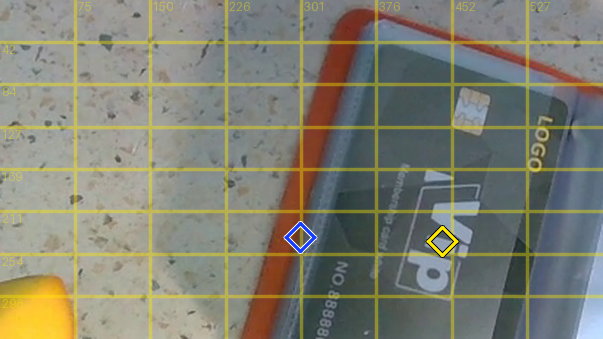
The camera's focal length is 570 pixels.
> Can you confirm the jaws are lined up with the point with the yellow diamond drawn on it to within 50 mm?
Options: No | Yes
Yes
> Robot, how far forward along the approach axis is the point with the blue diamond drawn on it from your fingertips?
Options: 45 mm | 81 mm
45 mm
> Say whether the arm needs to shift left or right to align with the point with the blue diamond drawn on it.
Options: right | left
left
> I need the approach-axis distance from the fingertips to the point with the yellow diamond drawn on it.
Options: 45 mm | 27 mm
45 mm
